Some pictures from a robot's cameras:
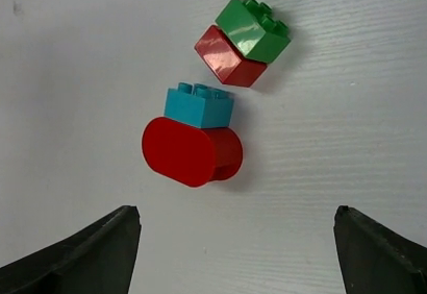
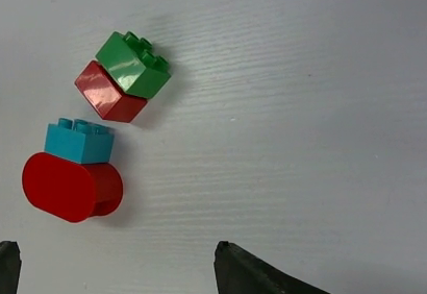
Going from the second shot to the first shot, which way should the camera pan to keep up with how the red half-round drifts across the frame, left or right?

Right.

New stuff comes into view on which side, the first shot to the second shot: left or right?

Right.

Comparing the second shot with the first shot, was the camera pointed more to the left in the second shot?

No.

